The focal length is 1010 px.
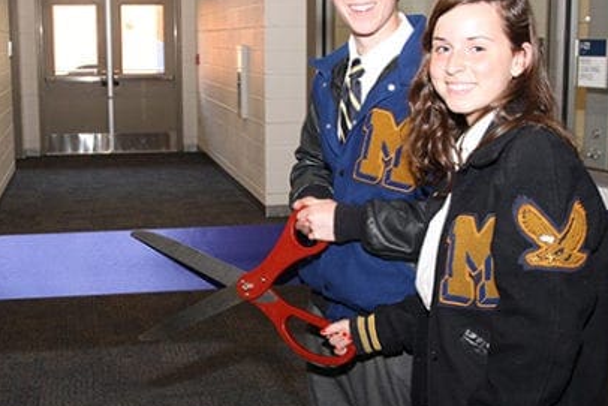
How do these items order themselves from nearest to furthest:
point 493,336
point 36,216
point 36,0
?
point 493,336 < point 36,216 < point 36,0

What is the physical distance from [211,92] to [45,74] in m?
2.37

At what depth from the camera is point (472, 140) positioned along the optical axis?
4.88 feet

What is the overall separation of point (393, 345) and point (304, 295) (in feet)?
11.6

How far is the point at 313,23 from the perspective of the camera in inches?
246

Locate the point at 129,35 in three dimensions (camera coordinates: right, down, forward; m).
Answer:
(-2.09, -2.01, 12.01)

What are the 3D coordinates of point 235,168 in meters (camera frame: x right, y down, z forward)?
(-0.63, -0.32, 9.35)

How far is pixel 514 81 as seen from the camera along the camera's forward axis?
56.9 inches

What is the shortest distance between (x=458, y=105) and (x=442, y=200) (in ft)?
0.70

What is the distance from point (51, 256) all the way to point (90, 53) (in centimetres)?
1035

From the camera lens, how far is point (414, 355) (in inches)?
63.0

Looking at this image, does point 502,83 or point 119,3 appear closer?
point 502,83

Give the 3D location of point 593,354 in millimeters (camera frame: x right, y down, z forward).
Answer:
(403, 211, 1414)

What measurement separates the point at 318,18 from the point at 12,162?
16.2ft

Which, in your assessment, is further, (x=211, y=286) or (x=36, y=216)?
(x=36, y=216)

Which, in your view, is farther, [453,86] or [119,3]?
[119,3]

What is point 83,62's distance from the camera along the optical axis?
12002 millimetres

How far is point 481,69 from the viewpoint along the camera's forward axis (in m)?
1.43

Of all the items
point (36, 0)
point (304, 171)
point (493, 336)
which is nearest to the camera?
point (493, 336)

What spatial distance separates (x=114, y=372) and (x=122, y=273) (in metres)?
2.20

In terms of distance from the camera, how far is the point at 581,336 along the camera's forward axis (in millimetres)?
1376

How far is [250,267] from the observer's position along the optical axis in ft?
6.86

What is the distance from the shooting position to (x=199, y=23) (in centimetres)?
1161
